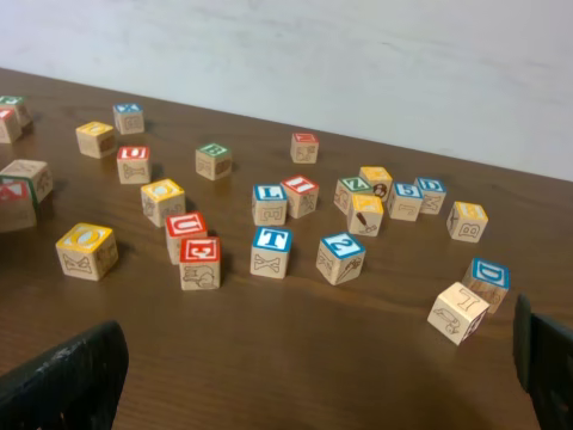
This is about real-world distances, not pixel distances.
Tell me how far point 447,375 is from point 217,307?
6.83 inches

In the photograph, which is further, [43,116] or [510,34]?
[43,116]

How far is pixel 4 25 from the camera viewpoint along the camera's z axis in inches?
25.12

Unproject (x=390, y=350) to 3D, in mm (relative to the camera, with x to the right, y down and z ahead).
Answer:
(77, 99, 278)

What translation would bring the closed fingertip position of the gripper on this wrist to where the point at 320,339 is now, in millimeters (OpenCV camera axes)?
(18, 56, 187)

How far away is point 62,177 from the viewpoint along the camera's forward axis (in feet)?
1.400

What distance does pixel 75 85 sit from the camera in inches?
25.58

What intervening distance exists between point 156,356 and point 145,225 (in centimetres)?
14.7

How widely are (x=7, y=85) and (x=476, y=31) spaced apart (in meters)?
0.685

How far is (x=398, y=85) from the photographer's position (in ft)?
1.771

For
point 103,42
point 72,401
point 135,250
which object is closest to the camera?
point 72,401

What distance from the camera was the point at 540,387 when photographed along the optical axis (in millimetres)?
83

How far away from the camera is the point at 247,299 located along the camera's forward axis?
308mm

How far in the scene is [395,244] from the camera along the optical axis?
38.4 centimetres

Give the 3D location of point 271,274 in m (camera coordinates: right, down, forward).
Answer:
(-0.012, 0.049, 0.326)

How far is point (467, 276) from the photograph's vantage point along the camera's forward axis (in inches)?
12.52

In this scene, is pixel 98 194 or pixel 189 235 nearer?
pixel 189 235

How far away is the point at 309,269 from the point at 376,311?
0.069m

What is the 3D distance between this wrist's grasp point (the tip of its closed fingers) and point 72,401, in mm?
51

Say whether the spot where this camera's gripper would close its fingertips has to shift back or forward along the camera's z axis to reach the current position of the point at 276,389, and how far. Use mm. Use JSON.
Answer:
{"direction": "forward", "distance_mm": 153}

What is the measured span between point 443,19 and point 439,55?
0.044m

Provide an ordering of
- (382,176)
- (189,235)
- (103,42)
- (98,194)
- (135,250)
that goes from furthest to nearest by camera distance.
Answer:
(103,42) → (382,176) → (98,194) → (135,250) → (189,235)

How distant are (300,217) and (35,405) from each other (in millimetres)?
344

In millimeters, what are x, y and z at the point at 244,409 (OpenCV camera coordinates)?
(-25, 117, 236)

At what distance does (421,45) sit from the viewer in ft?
1.656

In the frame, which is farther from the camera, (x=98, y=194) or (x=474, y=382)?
(x=98, y=194)

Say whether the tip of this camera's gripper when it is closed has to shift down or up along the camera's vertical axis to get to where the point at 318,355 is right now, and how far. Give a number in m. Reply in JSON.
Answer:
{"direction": "down", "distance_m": 0.064}
